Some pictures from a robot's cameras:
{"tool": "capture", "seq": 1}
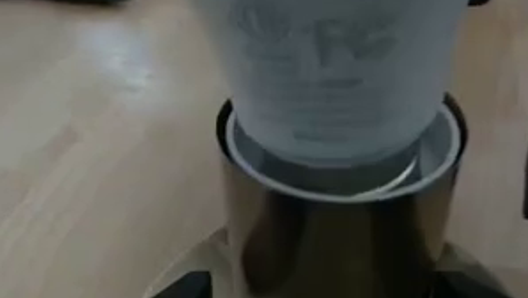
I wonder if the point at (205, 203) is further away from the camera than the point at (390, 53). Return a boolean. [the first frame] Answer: true
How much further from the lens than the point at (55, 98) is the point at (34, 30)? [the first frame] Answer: 2.6 inches
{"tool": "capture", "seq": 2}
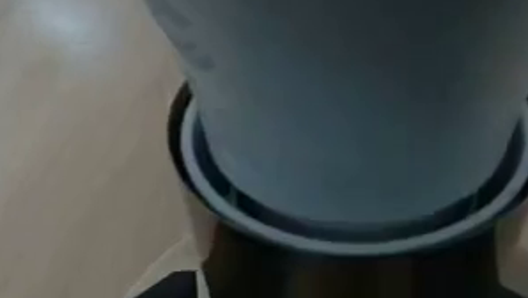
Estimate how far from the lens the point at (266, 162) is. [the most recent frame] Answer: 2.5 inches
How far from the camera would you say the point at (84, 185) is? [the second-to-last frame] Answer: 8.8 inches
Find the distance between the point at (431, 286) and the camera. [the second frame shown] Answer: 2.6 inches
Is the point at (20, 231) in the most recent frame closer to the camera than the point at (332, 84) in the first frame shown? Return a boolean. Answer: false
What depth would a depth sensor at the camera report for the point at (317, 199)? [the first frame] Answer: 3.2 inches
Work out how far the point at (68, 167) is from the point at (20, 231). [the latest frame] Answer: 1.1 inches
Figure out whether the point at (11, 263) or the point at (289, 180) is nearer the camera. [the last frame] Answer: the point at (289, 180)
